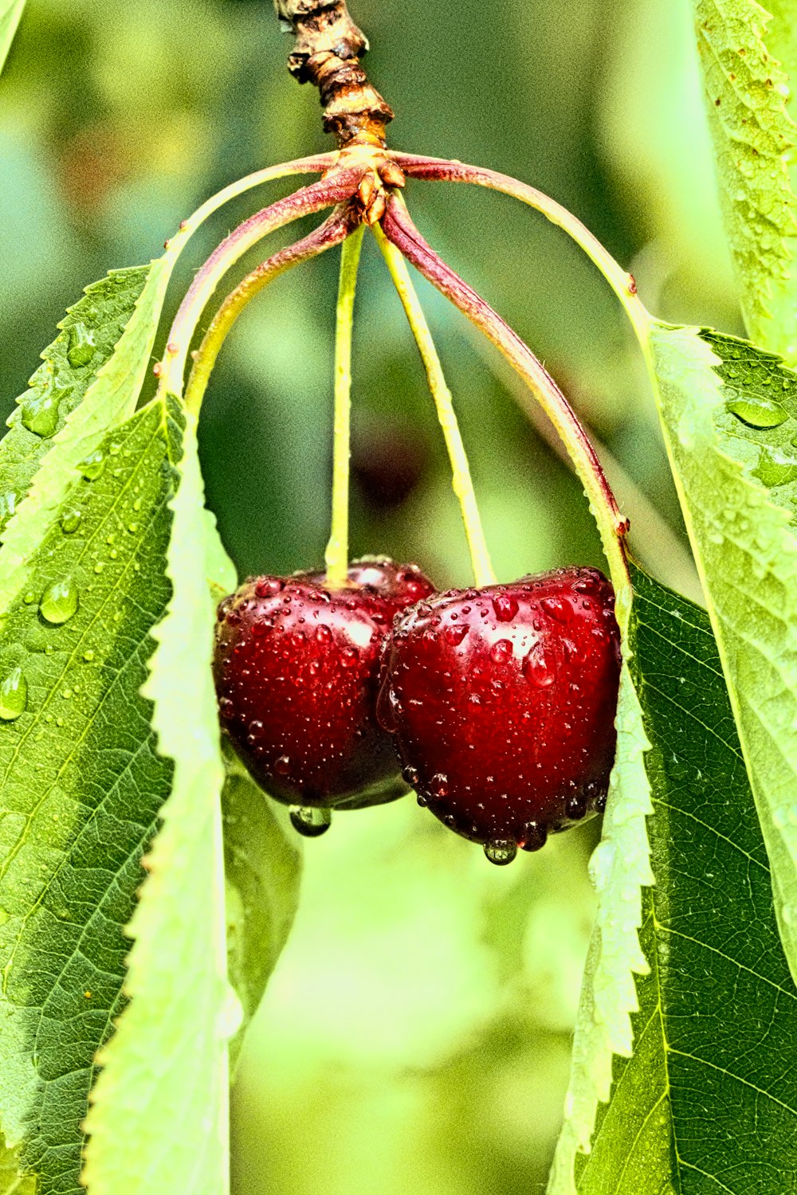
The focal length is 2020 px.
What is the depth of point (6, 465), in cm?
21.3
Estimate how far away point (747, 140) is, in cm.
21.4
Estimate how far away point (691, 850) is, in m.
0.199
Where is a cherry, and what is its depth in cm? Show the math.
Pixel: (507, 704)
Edge pixels: (488, 857), (526, 577)
Span in pixels = √((526 − 488)² + (857 − 577)²) = 283 px
Actual span ≈ 2.8 cm
Distance = focal length × actual span / span in pixels = 2020 × 2.8 / 283 = 20.0 cm
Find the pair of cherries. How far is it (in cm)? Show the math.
Pixel: (425, 697)
Edge pixels: (214, 671), (612, 718)
Span in pixels = √((612 − 214)² + (718 − 671)²) = 401 px
Actual span ≈ 4.1 cm
Distance = focal length × actual span / span in pixels = 2020 × 4.1 / 401 = 20.7 cm
